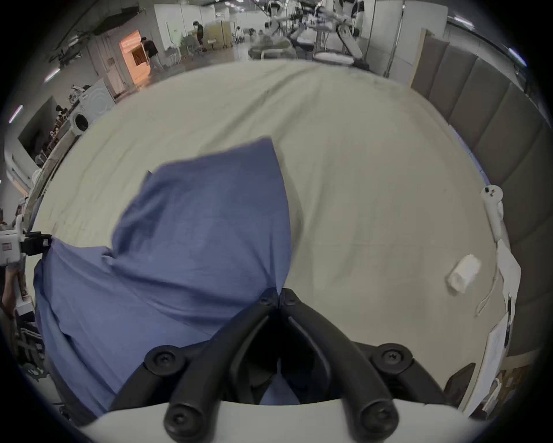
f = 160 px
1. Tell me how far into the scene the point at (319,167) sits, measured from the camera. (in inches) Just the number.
7
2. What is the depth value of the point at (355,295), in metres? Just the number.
0.12
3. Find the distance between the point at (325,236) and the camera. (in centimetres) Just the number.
14
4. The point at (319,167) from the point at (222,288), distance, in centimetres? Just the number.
17
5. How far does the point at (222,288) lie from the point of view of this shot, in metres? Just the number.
0.16
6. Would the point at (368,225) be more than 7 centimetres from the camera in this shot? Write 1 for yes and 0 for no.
1
